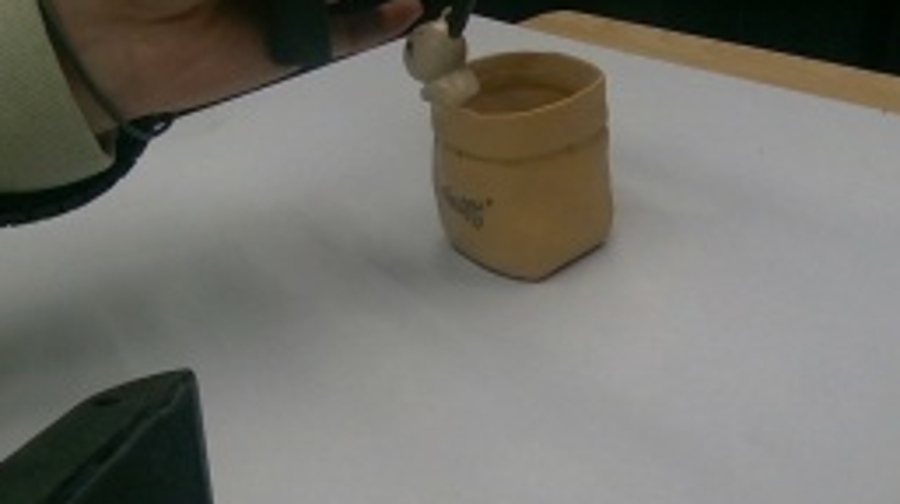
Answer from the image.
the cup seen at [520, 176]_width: 0.074m.
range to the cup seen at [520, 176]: 0.308m.
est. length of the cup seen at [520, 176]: 0.105m.
